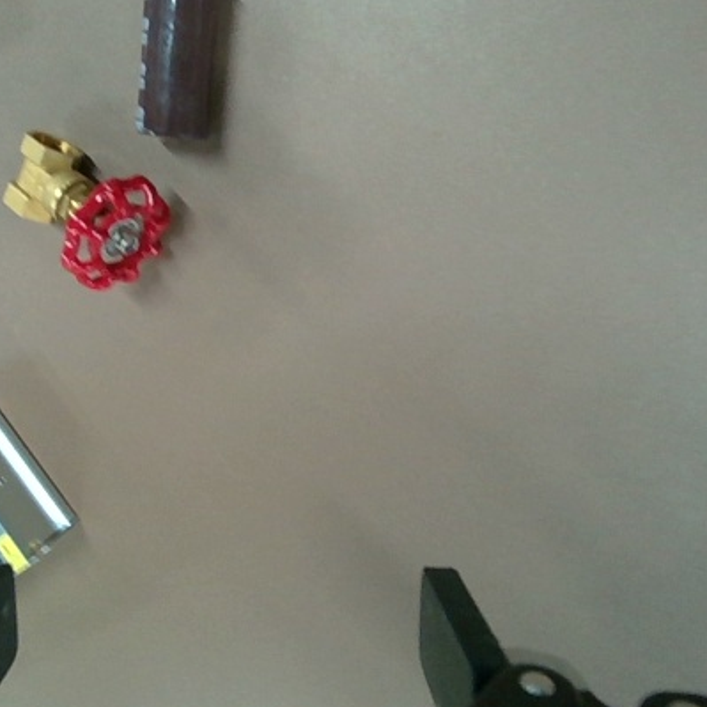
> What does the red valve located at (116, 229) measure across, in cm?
That'd be about 4.8 cm.
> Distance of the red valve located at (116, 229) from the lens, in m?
0.275 m from the camera.
